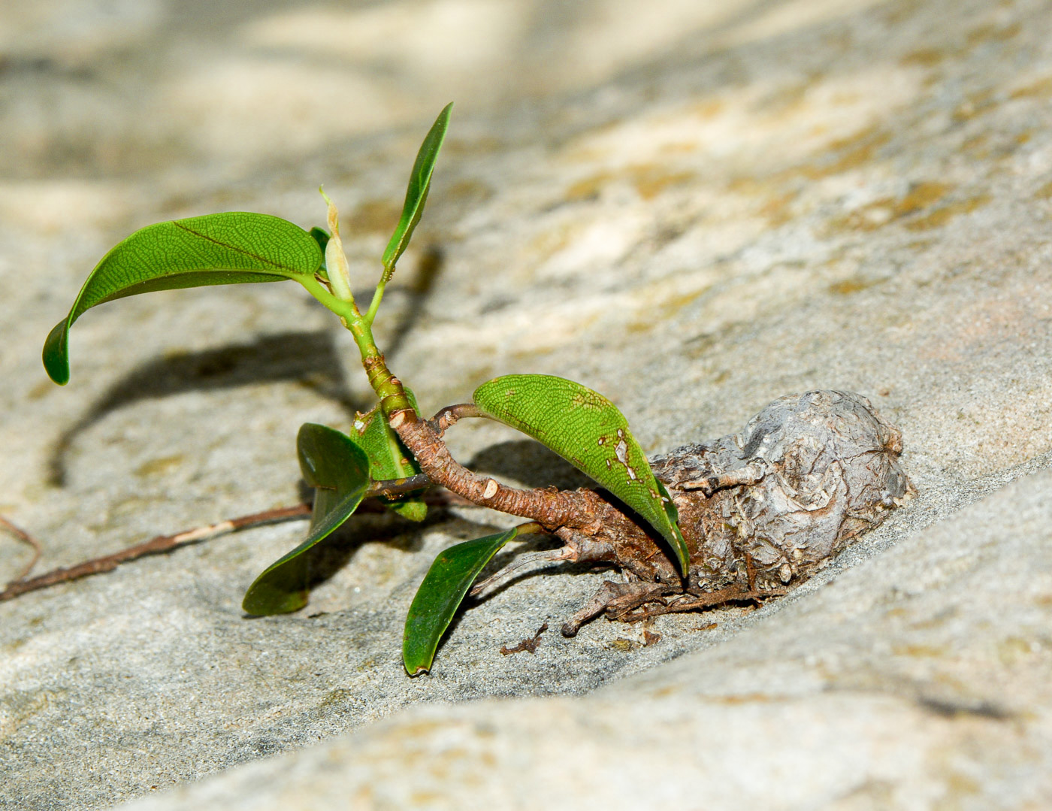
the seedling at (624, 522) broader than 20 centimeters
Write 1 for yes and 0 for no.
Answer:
0
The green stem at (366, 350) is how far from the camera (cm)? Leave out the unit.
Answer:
23.1
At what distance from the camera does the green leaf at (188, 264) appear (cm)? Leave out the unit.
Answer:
23.4
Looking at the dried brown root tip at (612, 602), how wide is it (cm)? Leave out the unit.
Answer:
0.6
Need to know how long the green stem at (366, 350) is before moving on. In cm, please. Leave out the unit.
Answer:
3.2
